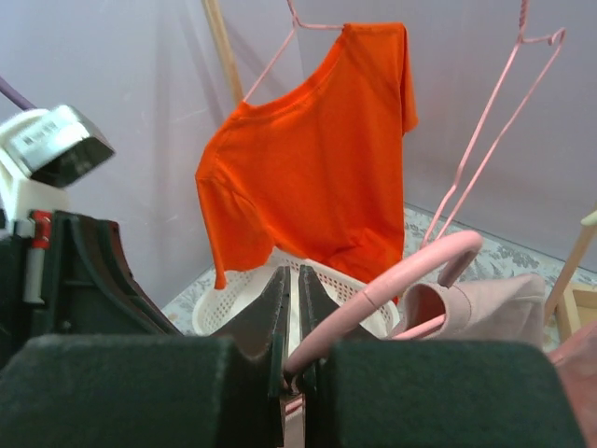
Q1. Estimate the distance from the camera to point (553, 276).
1) 13.1 in 2) 6.1 in 3) 60.0 in 4) 28.0 in
A1. 4

Q2. What's the camera-distance offset of point (480, 260) beyond point (548, 24)?
1) 8.2 in 2) 5.6 in
A2. 1

Q3. Where along the depth axis is point (495, 179), counting from the camera?
1) 29.9 in 2) 54.4 in 3) 16.4 in 4) 99.1 in
A3. 1

Q4. Are the camera and point (537, 119) less than 10 in apart?
1) No 2) Yes
A4. 1

